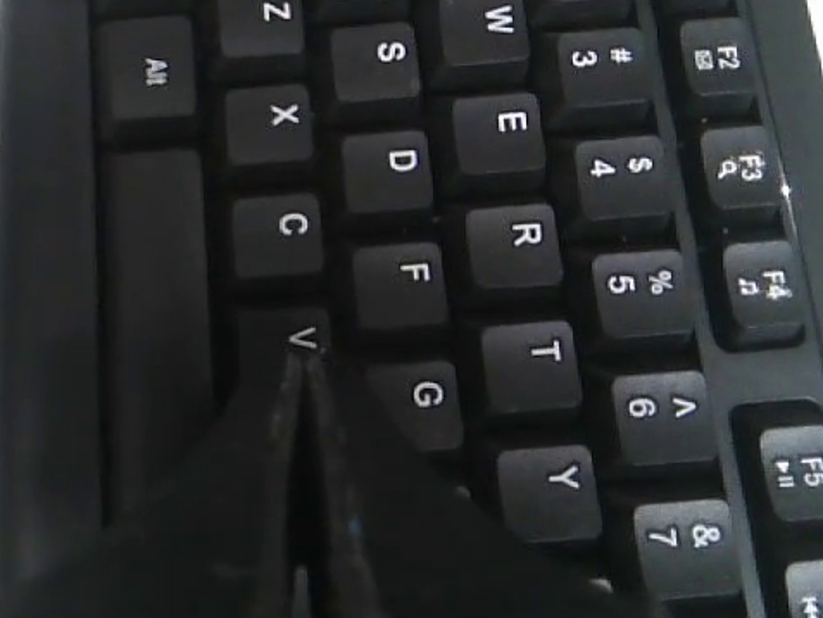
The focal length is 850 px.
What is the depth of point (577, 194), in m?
0.14
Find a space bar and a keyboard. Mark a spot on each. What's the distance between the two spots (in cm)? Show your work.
Space bar: at (157, 375), depth ≈ 13.4 cm
Keyboard: at (463, 116), depth ≈ 14.1 cm
Difference in the image plane ≈ 6.5 cm
Depth difference = 14.1 − 13.4 = 0.7 cm
Straight-line distance = √(difference in the image plane² + depth difference²) = √(6.5² + 0.7²) = 6.5 cm
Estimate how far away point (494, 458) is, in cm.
13.0
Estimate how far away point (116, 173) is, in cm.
14.2
